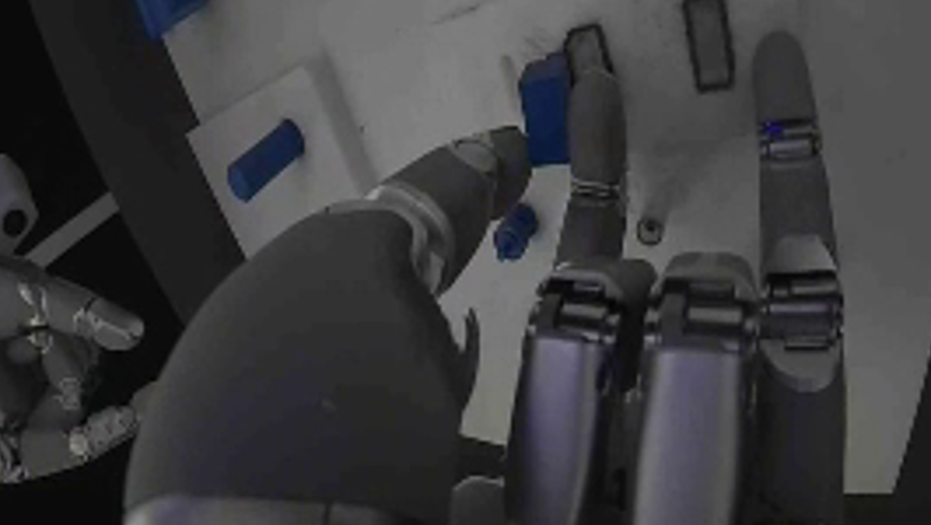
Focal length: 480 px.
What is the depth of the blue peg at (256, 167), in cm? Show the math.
Actual span ≈ 3.9 cm
Endpoints: (232, 188), (299, 131)
Span in the image = √((299 - 232)² + (188 - 131)²) = 88 px
Depth = focal length × actual span / span in the image = 480 × 3.9 / 88 = 21.3 cm
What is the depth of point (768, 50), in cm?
10.9
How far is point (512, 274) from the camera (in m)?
0.218
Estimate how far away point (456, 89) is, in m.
0.172
